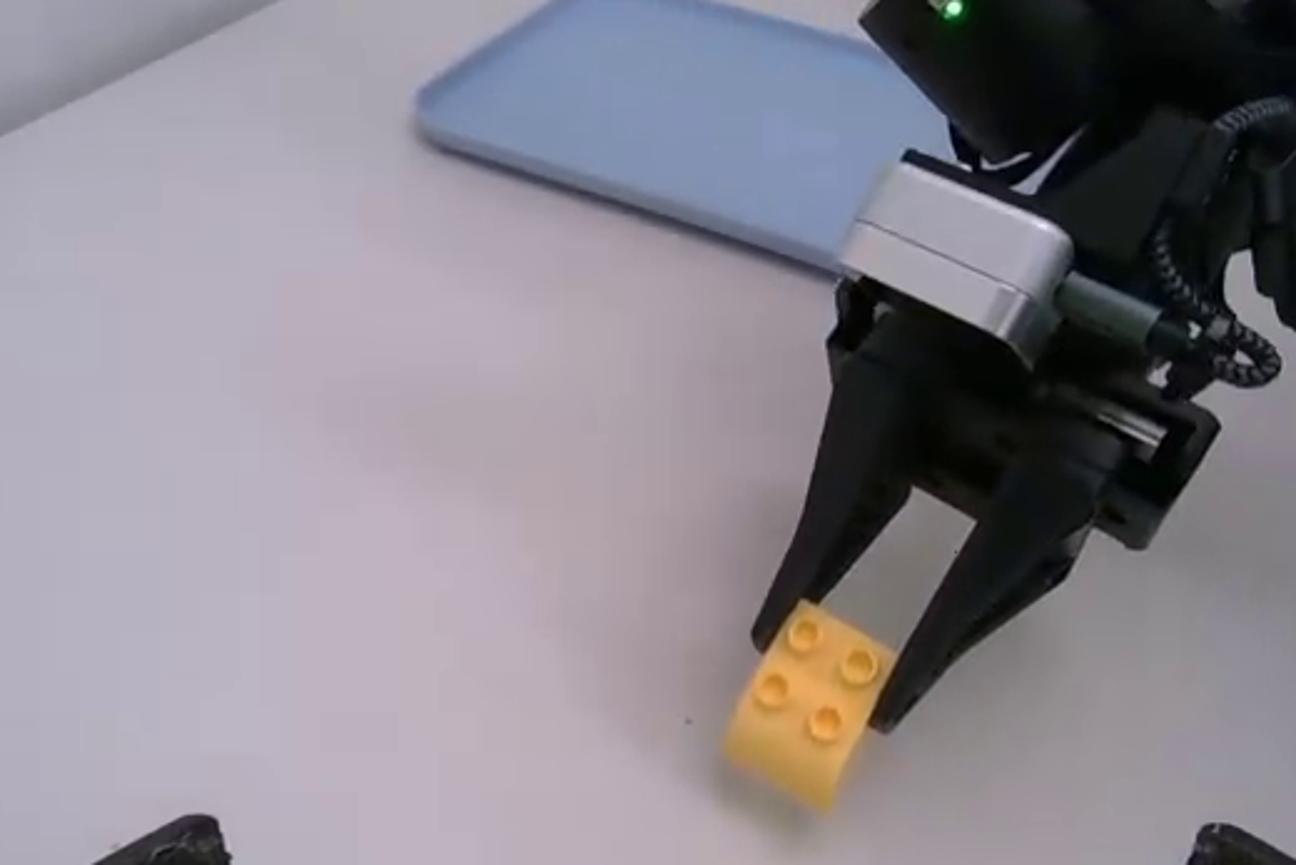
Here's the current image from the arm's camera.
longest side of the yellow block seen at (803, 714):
4 cm.
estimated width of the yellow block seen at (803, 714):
3 cm.
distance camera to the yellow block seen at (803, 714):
24 cm.
